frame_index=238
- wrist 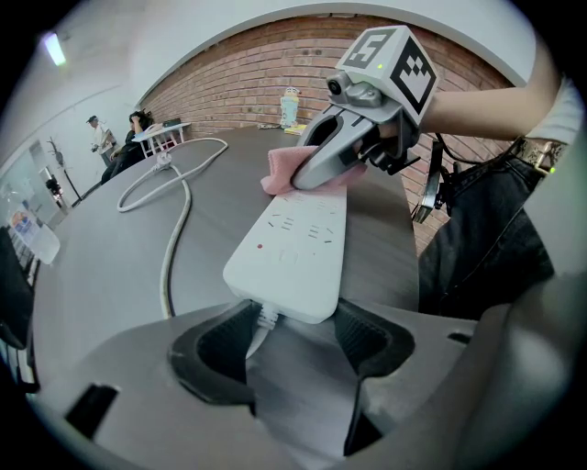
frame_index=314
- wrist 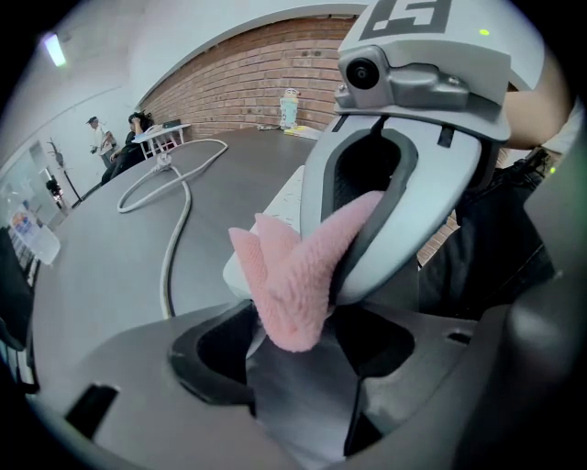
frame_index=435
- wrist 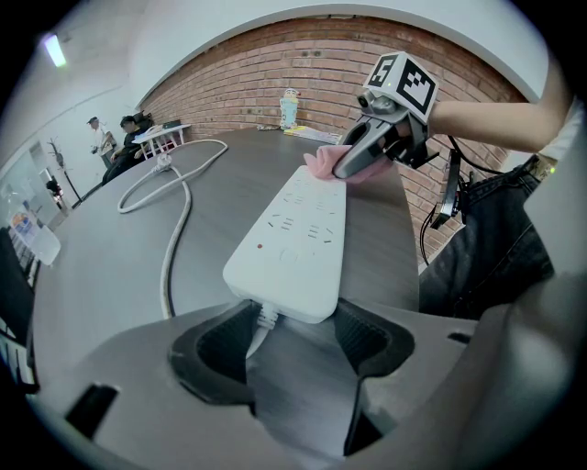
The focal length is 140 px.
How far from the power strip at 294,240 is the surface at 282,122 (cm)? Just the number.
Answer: 79.6
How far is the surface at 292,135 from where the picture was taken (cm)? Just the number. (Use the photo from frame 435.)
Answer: 58.0
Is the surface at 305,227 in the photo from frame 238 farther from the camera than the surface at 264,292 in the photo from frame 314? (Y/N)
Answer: Y
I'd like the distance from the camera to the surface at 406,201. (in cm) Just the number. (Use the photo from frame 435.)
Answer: 26.1
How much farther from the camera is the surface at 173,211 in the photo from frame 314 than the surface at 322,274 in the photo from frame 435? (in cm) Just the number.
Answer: 6.9
